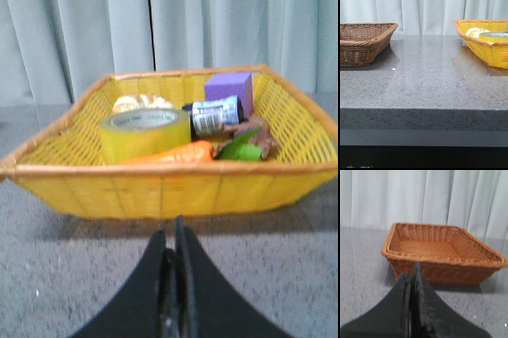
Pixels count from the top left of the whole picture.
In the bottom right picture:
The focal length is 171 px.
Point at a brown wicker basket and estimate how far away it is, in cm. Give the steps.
Location: (448, 266)
Edges: (381, 250), (506, 259)
Size in the image = sqrt((506 - 381)**2 + (259 - 250)**2) = 125 px
Physical size ~ 23.9 cm
Distance = focal length * physical size / size in the image = 171 * 23.9 / 125 = 32.7 cm
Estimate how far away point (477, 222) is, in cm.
79.7
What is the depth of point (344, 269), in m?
0.381
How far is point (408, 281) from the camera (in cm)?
10.9
